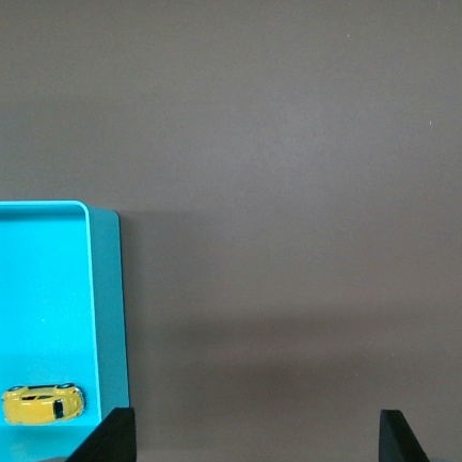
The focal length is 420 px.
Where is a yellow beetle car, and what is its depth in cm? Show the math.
Pixel: (49, 402)
Edge pixels: (42, 385), (44, 423)
Size in pixels = √((44 - 42)² + (423 - 385)²) = 38 px
Physical size ≈ 4.8 cm
Distance from the camera = focal length × physical size / size in pixels = 420 × 4.8 / 38 = 53.1 cm
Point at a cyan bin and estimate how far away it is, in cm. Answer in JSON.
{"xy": [32, 301], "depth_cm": 55.7}
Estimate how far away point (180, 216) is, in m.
0.541
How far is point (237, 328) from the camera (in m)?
0.559
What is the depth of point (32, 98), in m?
0.526
